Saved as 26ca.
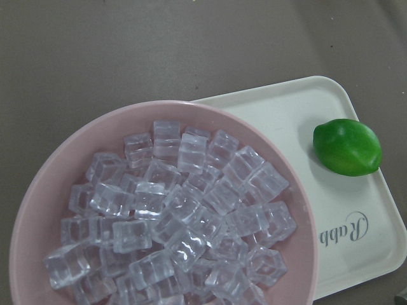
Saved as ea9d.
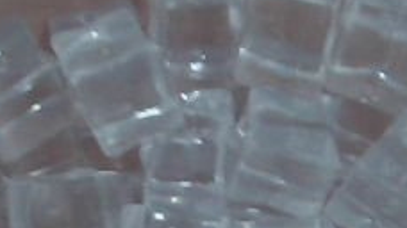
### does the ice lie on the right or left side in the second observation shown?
left

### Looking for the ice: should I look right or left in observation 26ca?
right

